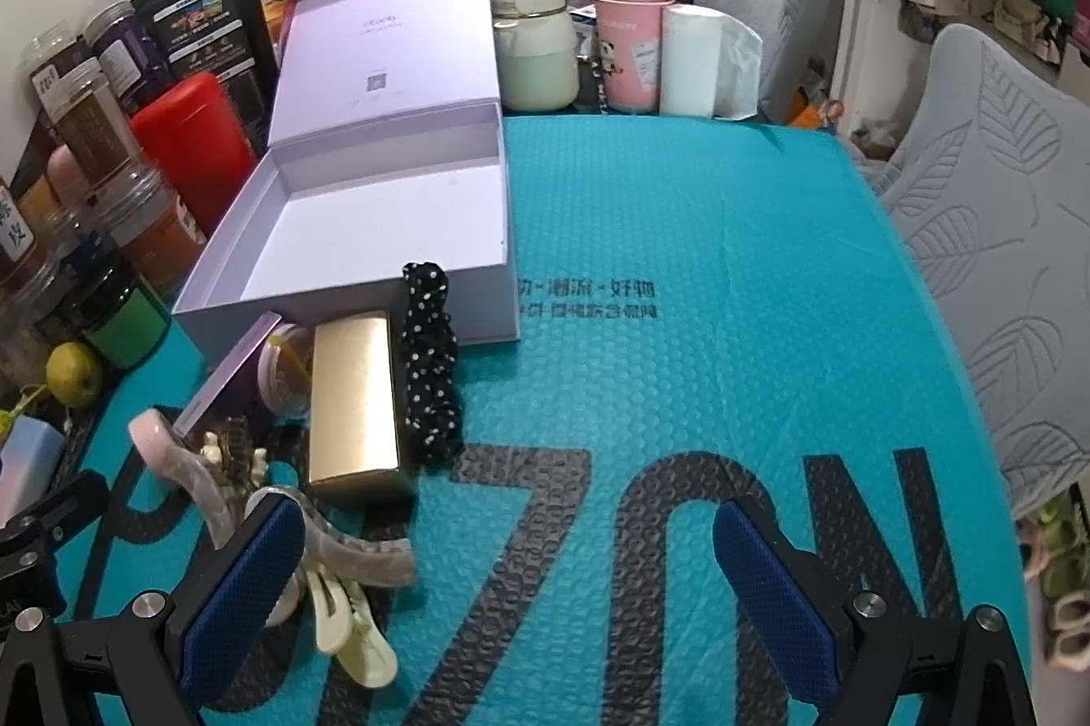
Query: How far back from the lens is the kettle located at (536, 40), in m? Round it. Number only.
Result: 0.43
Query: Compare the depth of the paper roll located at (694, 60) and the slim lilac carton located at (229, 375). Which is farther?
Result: paper roll
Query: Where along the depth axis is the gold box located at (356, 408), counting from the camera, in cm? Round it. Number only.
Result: 23
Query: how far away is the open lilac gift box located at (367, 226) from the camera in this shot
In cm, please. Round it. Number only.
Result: 39
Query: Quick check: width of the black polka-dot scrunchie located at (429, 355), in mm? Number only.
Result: 26
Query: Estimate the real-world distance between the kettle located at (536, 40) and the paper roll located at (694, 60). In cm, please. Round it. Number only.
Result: 16
